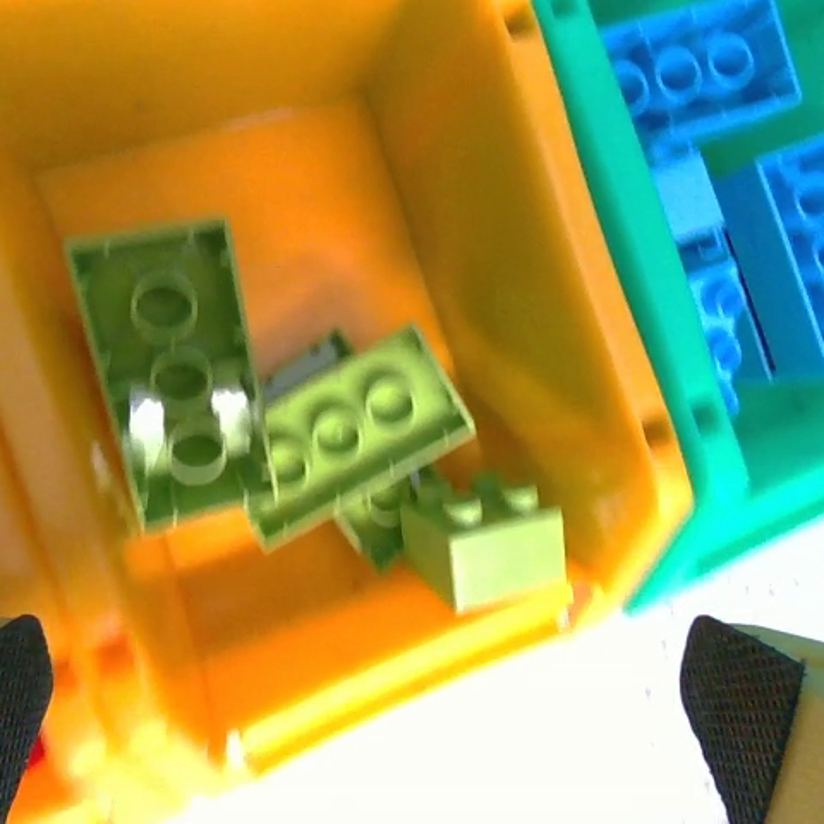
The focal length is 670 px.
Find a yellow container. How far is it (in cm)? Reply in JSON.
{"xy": [381, 146], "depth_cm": 20.3}
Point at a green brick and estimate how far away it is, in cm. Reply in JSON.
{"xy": [160, 301], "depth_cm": 13.4}
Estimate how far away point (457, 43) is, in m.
0.145
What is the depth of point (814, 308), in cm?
18.9
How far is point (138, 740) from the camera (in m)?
0.114
